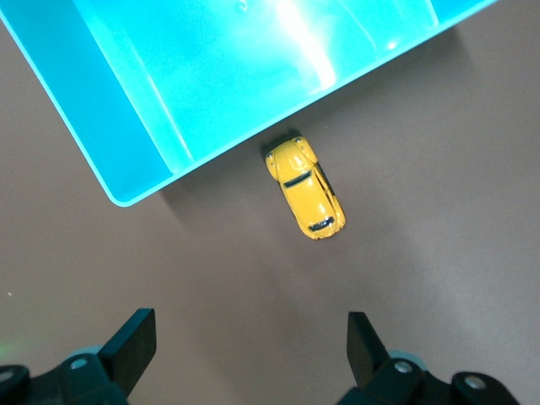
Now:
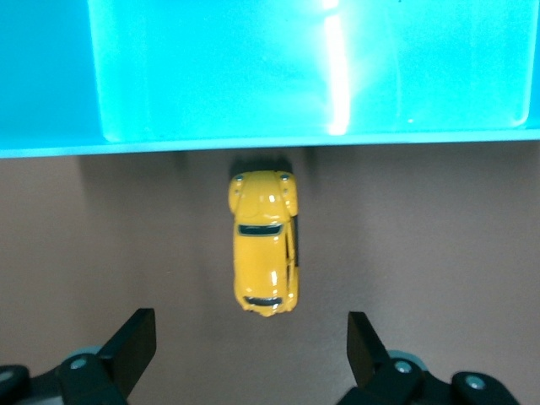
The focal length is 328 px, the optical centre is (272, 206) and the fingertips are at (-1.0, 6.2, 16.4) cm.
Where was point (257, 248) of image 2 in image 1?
[301, 192]
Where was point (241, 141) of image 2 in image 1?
[254, 130]
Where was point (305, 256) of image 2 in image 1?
[336, 186]
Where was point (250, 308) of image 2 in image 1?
[316, 235]
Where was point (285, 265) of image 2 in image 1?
[324, 194]
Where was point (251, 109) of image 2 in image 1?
[253, 107]
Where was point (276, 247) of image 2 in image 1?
[313, 185]
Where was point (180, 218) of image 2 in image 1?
[244, 201]
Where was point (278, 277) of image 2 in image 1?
[324, 205]
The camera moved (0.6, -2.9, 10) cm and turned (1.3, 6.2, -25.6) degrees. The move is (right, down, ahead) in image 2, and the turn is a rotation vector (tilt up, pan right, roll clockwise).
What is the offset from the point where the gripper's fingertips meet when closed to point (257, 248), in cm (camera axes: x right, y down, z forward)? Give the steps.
Match in image 1: (301, 192)
Lens distortion: small
Without the rotation = (301, 192) rotated by (-1.3, -6.2, 25.6) degrees = (268, 205)
Parallax in y = 205 − 248 = -43 px
Pixels from centre = 205 − 206 = -1 px
Depth = (focal length × move down − pixels from centre × move ahead) / parallax = (328 × (-2.9) − (-1) × 10) / (-43) = (-951.2 − (-10)) / (-43) = -941.2 / (-43) = 21.9 cm
Right of the camera = (x − centre x) × depth / focal length = (257 − 272) × 21.9 / 328 = -1.0 cm
Down from the camera = (y − centre y) × depth / focal length = (248 − 206) × 21.9 / 328 = 2.8 cm
Offset = (right, down, depth) − fingertips = (-1.0, 2.8, 21.9) − (-1.0, 6.2, 16.4) = (0.0, -3.4, 5.5) cm
If I closed now, would that point be between the fingertips? no
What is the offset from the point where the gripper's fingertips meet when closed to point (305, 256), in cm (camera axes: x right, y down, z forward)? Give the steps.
Match in image 1: (336, 186)
Lens distortion: small
Without the rotation = (336, 186) rotated by (-1.3, -6.2, 25.6) degrees = (302, 215)
Parallax in y = 215 − 256 = -41 px
Pixels from centre = 215 − 206 = 9 px
Depth = (focal length × move down − pixels from centre × move ahead) / parallax = (328 × (-2.9) − 9 × 10) / (-41) = (-951.2 − 90) / (-41) = -1041.2 / (-41) = 25.4 cm
Right of the camera = (x − centre x) × depth / focal length = (305 − 272) × 25.4 / 328 = 2.6 cm
Down from the camera = (y − centre y) × depth / focal length = (256 − 206) × 25.4 / 328 = 3.9 cm
Offset = (right, down, depth) − fingertips = (2.6, 3.9, 25.4) − (-1.0, 6.2, 16.4) = (3.6, -2.3, 9.0) cm
If I closed now, would that point be between the fingertips? no
